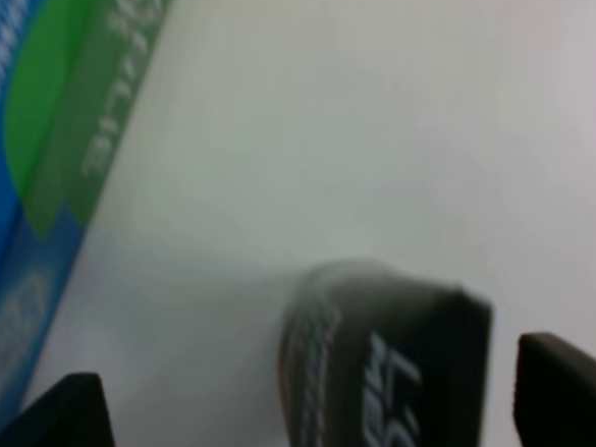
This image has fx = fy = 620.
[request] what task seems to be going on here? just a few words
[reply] reaching for a dark object with white lettering
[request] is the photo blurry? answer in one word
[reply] yes
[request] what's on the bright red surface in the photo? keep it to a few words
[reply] the surface is whitish, not red
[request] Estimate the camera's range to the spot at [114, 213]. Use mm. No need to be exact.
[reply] 188
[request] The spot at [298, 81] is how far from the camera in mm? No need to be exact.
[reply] 183
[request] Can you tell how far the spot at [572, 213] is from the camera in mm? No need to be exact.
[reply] 183
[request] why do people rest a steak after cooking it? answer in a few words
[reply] so it keeps its juices
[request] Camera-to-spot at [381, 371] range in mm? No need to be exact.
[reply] 81
